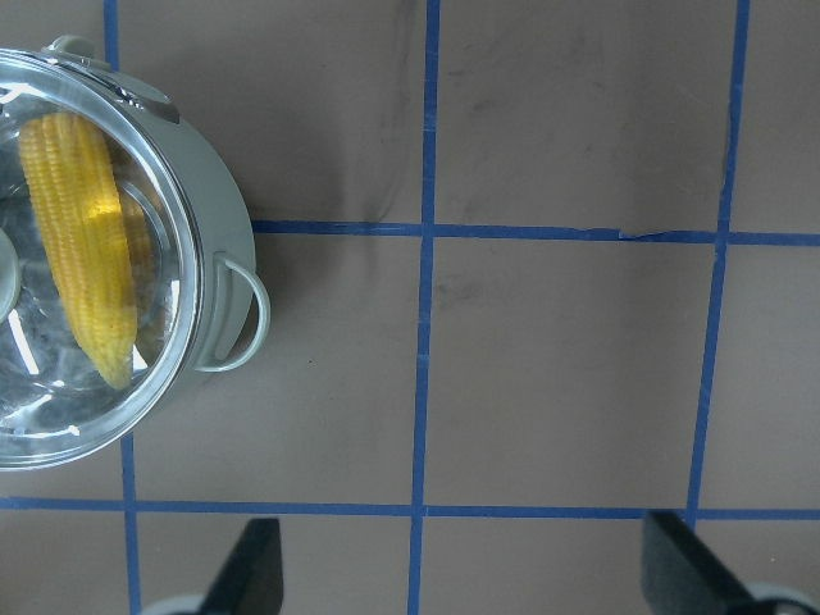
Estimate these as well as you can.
(1) Need the left-right offset of the lid at pixel column 100, row 269 wrt the fingertips.
Options: 214mm right | 214mm left
Solution: 214mm left
(2) Need the left-right offset of the corn at pixel column 64, row 150 wrt the fingertips.
Options: 230mm left | 230mm right
Solution: 230mm left
(3) Along the hand's up/down axis, how far is the lid at pixel column 100, row 269 from the gripper's pointing line?
Options: 62mm down | 62mm up
Solution: 62mm up
(4) Say whether I should move up or down, in my camera's view, to point at the corn at pixel column 64, row 150.
Options: down | up
Solution: up
(5) Distance from the jaw tips to the corn at pixel column 64, row 150 along the approach axis?
Options: 1053mm | 222mm | 484mm | 102mm
Solution: 222mm
